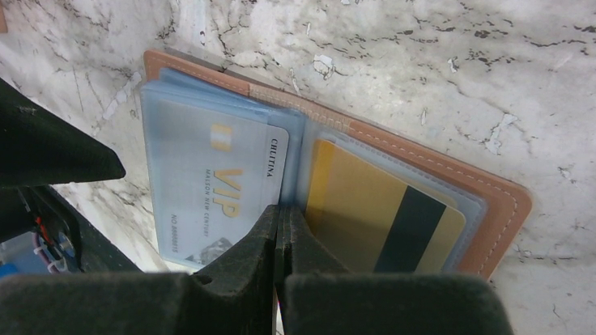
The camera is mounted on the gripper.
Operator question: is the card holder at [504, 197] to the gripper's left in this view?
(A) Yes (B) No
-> (B) No
